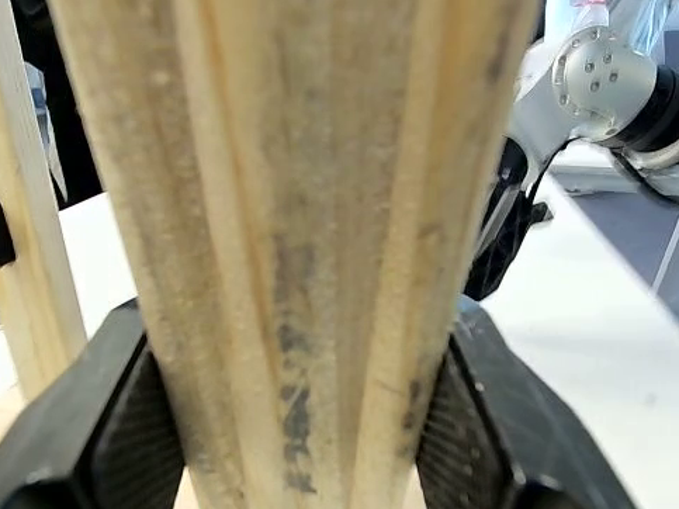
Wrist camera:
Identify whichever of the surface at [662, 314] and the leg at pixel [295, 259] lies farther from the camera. The surface at [662, 314].
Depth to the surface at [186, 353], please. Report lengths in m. About 0.060 meters.
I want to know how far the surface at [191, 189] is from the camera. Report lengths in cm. About 5.0 centimeters.
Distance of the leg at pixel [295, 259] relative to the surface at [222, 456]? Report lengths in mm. About 41 millimeters.
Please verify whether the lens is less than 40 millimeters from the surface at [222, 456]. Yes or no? No.
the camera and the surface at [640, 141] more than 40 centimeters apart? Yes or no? No.
